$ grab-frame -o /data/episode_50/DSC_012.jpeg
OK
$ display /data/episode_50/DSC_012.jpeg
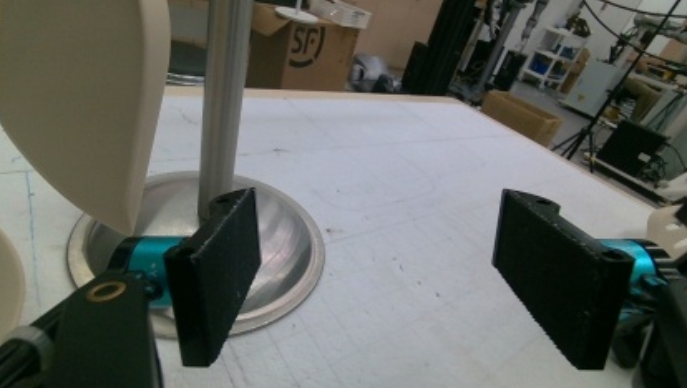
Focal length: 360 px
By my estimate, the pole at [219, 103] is 0.173 meters from the camera.
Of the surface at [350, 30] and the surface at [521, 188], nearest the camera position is the surface at [521, 188].
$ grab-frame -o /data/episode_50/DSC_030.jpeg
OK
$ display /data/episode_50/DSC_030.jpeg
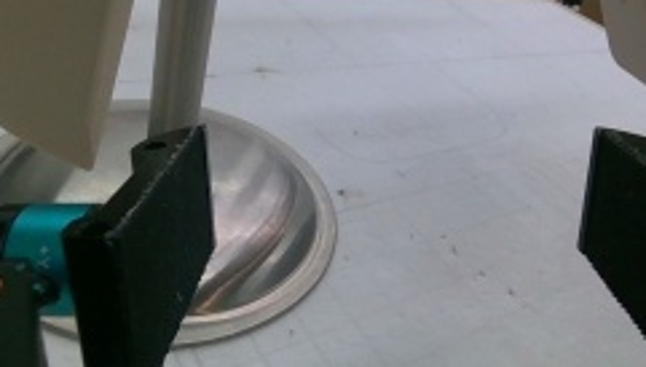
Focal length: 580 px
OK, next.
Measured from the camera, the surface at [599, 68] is 0.535 meters away.
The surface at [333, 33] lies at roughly 0.440 meters from the camera.
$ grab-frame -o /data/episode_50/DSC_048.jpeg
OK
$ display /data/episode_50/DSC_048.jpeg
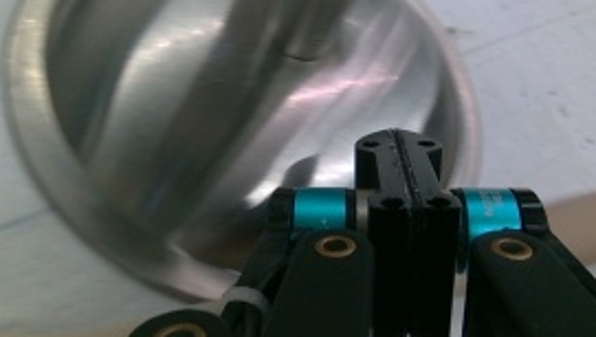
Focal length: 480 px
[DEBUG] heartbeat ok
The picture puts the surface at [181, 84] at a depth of 0.137 meters.
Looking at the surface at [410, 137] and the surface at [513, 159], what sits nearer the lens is the surface at [410, 137].
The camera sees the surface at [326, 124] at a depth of 0.148 meters.
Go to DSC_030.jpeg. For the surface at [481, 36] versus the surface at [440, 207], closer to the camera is the surface at [440, 207].
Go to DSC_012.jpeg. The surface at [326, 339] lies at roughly 0.194 meters from the camera.
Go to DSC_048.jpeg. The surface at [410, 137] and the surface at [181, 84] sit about 0.069 meters from each other.
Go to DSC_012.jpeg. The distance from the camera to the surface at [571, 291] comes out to 0.073 meters.
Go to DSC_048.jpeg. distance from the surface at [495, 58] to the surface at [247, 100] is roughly 0.115 meters
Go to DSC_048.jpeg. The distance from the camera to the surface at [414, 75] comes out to 0.172 meters.
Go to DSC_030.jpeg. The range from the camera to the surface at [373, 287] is 0.240 meters.
